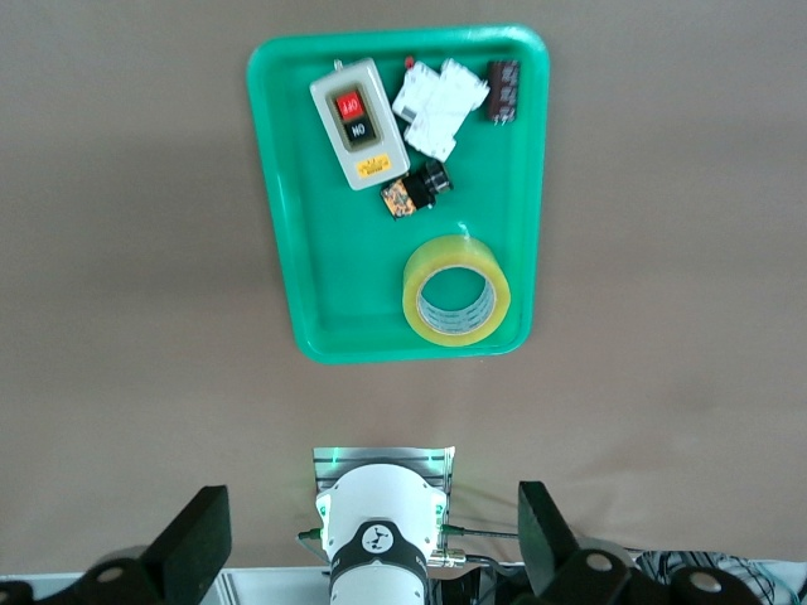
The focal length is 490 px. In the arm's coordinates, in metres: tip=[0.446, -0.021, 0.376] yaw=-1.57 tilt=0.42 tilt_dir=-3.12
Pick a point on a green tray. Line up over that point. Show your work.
Green tray: at (343, 248)
Spot straight below the gripper: (391, 193)
Offset right in the picture ≈ -0.053 m
Offset up in the picture ≈ -0.066 m
Picture right, in the arm's axes = (cos(yaw), sin(yaw)) = (cos(-1.57), sin(-1.57)) = (0.001, -1.000)
Picture up, in the arm's axes = (-sin(yaw), cos(yaw)) = (1.000, 0.001)
Move = offset right · picture right + offset up · picture up = -0.053 · (0.001, -1.000) + (-0.066) · (1.000, 0.001) = (-0.066, 0.053) m
Goal = tip + move = (0.446, -0.021) + (-0.066, 0.053) = (0.380, 0.032) m
Length of the move = √((-0.066)² + 0.053²) = 0.085 m
Already lined up (within 0.02 m)? 0.085 ≥ 0.02, so no
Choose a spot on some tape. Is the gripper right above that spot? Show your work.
Tape: at (449, 328)
Spot straight below the gripper: (391, 193)
Offset right in the picture ≈ 0.059 m
Offset up in the picture ≈ -0.147 m
Picture right, in the arm's axes = (cos(yaw), sin(yaw)) = (cos(-1.57), sin(-1.57)) = (0.001, -1.000)
Picture up, in the arm's axes = (-sin(yaw), cos(yaw)) = (1.000, 0.001)
Move = offset right · picture right + offset up · picture up = 0.059 · (0.001, -1.000) + (-0.147) · (1.000, 0.001) = (-0.147, -0.059) m
Goal = tip + move = (0.446, -0.021) + (-0.147, -0.059) = (0.299, -0.080) m
Length of the move = √((-0.147)² + (-0.059)²) = 0.158 m
Lined up (within 0.02 m)? 0.158 ≥ 0.02, so no
